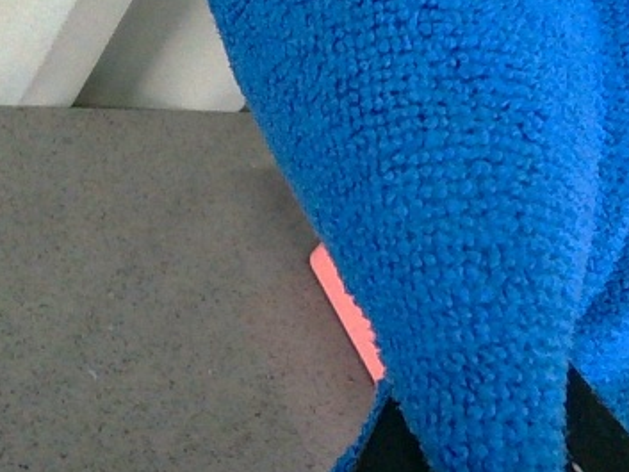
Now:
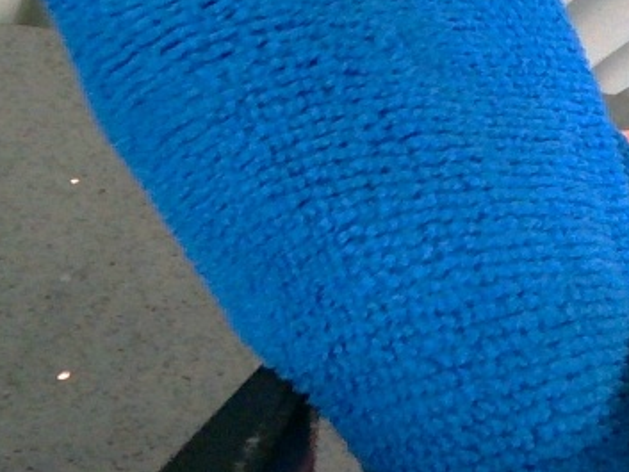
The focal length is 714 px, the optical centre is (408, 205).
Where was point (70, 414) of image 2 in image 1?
out of view
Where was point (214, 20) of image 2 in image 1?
moved
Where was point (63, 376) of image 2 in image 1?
out of view
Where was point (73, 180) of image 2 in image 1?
out of view
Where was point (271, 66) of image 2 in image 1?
moved
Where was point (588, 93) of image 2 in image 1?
moved
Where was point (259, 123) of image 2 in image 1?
moved
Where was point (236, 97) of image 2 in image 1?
moved
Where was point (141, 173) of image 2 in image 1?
moved
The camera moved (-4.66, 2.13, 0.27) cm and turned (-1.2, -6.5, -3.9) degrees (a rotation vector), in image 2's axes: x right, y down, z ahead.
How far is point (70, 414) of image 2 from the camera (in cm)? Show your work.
Same point in image 1: out of view, so can't triangulate
Depth ≈ 35.2 cm
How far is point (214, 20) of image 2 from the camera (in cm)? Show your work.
Same point in image 1: it moved, so can't triangulate
Depth ≈ 8.7 cm
